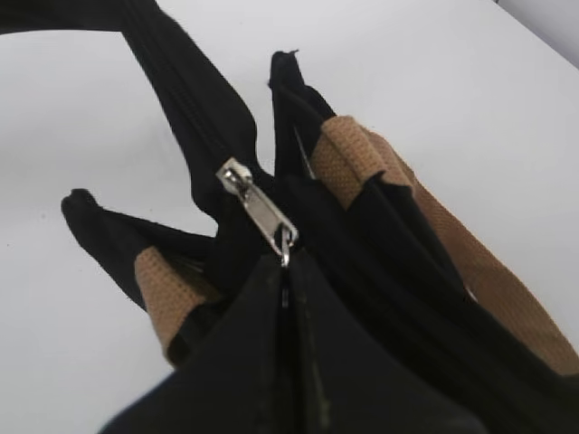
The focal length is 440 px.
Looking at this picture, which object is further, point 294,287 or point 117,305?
point 117,305

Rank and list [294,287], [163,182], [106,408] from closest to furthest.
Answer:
[294,287], [106,408], [163,182]

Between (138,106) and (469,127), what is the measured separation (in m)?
0.298

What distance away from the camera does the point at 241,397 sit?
62 millimetres

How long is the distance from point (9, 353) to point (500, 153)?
41.2 centimetres

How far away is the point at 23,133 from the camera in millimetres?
416

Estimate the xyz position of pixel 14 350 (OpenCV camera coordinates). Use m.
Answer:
(-0.206, 0.112, 0.333)

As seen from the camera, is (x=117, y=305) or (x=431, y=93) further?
(x=431, y=93)

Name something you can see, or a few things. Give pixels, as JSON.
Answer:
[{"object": "zipper", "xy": [261, 212]}]

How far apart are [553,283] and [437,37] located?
243 mm

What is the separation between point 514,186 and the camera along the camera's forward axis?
0.353m

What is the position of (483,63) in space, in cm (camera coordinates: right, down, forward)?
(17.4, -12.4, 40.5)

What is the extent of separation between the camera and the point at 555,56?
401mm

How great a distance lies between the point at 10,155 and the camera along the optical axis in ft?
1.336

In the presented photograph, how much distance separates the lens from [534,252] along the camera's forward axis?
330 mm

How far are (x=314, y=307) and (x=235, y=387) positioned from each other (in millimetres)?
29

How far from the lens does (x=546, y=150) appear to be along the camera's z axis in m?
0.363

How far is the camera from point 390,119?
389 mm
